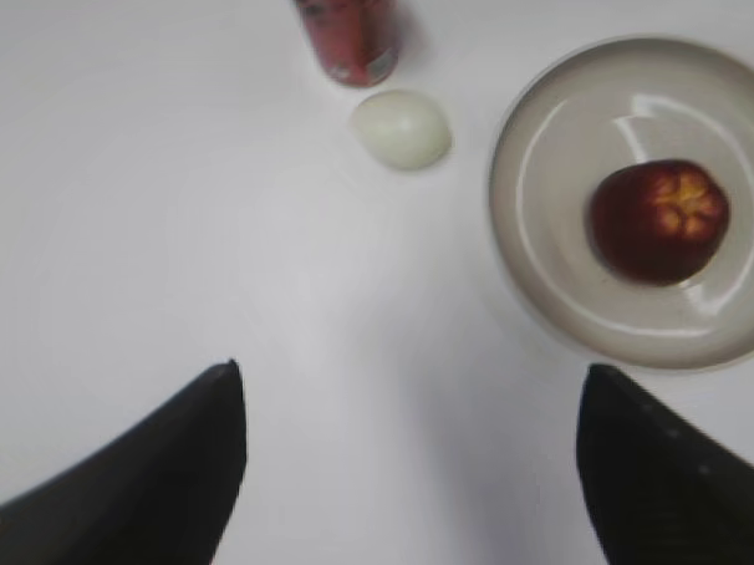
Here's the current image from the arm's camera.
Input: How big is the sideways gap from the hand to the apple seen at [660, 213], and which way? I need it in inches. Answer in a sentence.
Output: The sideways correction needed to align the end effector with the apple seen at [660, 213] is 5.5 in to the right.
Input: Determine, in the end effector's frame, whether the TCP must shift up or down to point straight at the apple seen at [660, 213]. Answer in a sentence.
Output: In the end effector's frame, pointing straight at the apple seen at [660, 213] requires the gripper to move down.
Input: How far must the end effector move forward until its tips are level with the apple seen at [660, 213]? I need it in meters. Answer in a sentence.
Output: The axial distance from the jaws to the apple seen at [660, 213] is 0.220 m.
